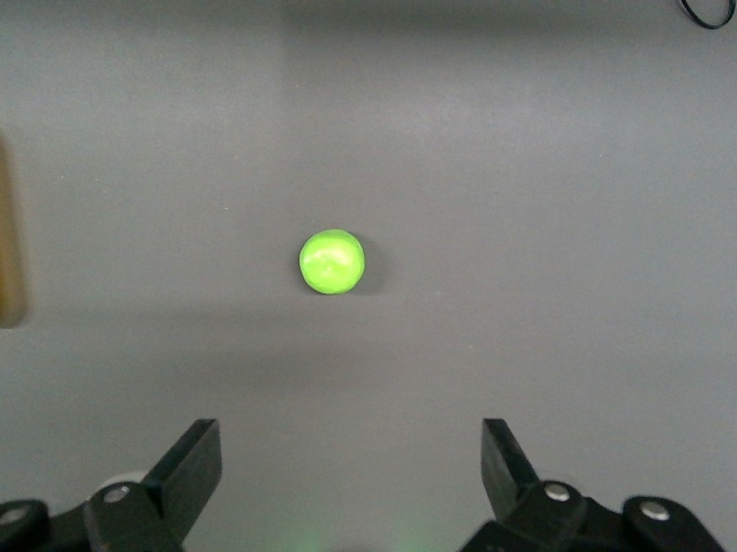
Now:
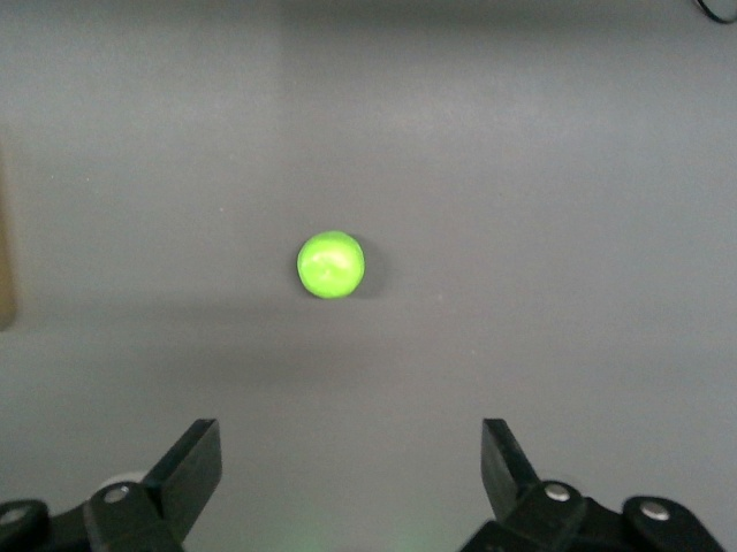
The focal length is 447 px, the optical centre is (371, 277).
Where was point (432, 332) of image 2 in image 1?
[430, 328]
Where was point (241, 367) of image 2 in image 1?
[244, 362]
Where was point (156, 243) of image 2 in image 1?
[161, 241]
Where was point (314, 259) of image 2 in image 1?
[316, 256]
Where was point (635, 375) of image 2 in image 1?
[629, 370]
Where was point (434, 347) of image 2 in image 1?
[433, 343]
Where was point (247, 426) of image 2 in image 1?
[249, 420]
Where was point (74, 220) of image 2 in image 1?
[82, 218]
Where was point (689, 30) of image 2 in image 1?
[677, 35]
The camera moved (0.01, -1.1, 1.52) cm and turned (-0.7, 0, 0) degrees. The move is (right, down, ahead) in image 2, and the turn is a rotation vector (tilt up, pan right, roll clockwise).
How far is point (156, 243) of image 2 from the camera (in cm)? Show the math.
Match in image 1: (161, 241)
Lens distortion: small
With the camera's turn undone = (161, 241) rotated by (0.7, 0, 0) degrees = (161, 235)
Shift in y = 235 - 243 = -8 px, too small to triangulate
Depth: about 55.6 cm
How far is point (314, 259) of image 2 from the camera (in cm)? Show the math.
Match in image 1: (316, 256)
Lens distortion: small
With the camera's turn undone = (316, 256) rotated by (0.7, 0, 0) degrees = (316, 251)
Shift in y = 251 - 259 = -8 px, too small to triangulate
Depth: about 49.1 cm
